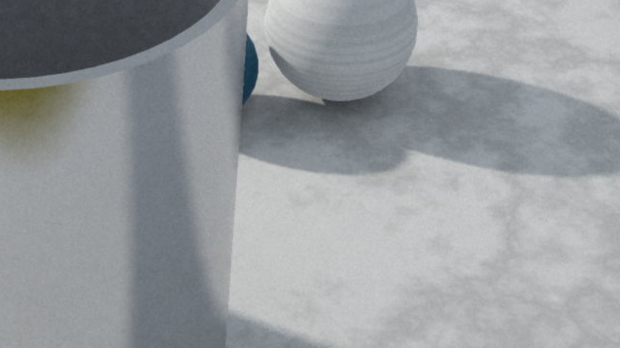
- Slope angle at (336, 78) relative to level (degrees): 78
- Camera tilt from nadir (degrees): 50
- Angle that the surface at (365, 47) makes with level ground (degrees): 77
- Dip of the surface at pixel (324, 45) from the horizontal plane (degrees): 77
